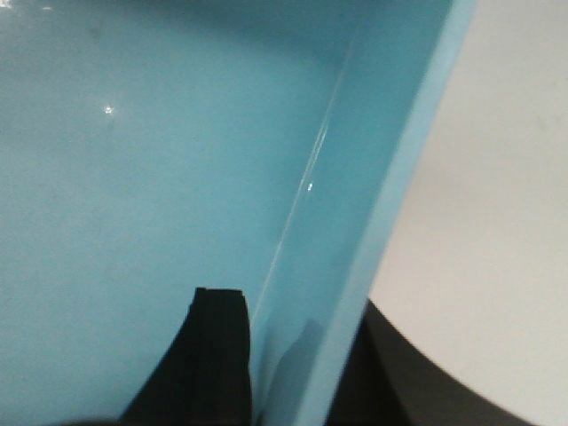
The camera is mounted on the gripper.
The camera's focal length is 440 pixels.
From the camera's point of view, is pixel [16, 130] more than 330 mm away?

No.

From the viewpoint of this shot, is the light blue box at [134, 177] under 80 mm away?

No.

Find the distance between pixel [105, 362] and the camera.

Approximately 182 mm.

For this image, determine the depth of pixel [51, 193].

Approximately 187 mm.

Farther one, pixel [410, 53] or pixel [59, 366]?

Pixel [59, 366].

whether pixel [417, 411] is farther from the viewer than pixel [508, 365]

No.

